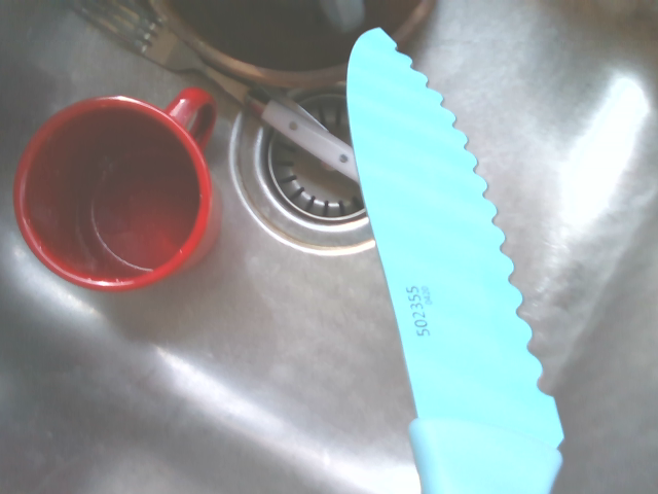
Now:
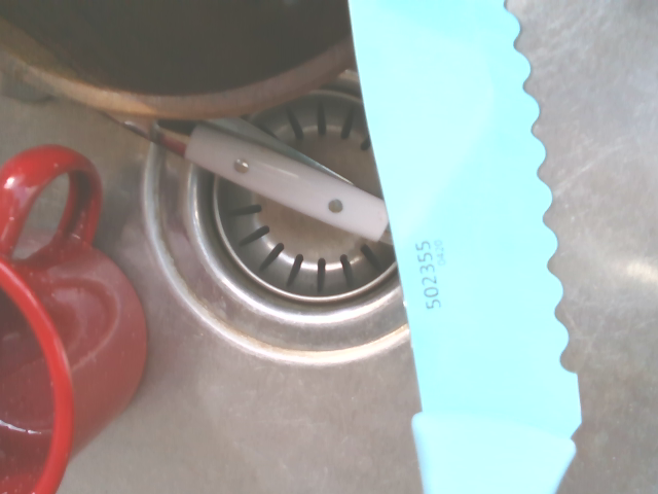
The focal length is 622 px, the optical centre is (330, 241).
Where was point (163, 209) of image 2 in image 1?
[241, 148]
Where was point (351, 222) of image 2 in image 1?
[352, 168]
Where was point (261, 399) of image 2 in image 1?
[282, 270]
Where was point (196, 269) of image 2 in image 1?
[254, 187]
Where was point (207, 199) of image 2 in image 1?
[267, 147]
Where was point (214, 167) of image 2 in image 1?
[277, 125]
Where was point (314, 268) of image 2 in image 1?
[321, 204]
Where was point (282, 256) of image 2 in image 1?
[303, 194]
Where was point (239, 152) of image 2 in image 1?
[292, 118]
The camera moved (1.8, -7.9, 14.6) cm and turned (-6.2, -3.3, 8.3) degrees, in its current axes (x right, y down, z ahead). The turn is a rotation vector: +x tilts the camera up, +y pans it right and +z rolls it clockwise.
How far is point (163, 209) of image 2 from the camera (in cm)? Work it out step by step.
In image 1: (241, 148)
Lens distortion: small
With the camera's turn undone = (241, 148) rotated by (6.2, 3.3, -8.3) degrees = (258, 91)
Shift in y = 91 - 209 = -118 px
Pixels from centre = 91 - 241 = -150 px
Depth = (focal length * move down - pixels from centre * move ahead) / shift = (622 * (-7.9) - (-150) * 14.6) / (-118) = (-4913.8 - (-2190)) / (-118) = -2723.8 / (-118) = 23.1 cm
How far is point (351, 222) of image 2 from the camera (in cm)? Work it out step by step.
In image 1: (352, 168)
Lens distortion: small
With the camera's turn undone = (352, 168) rotated by (6.2, 3.3, -8.3) degrees = (373, 93)
Shift in y = 93 - 222 = -129 px
Pixels from centre = 93 - 241 = -148 px
Depth = (focal length * move down - pixels from centre * move ahead) / shift = (622 * (-7.9) - (-148) * 14.6) / (-129) = (-4913.8 - (-2160.8)) / (-129) = -2753 / (-129) = 21.3 cm
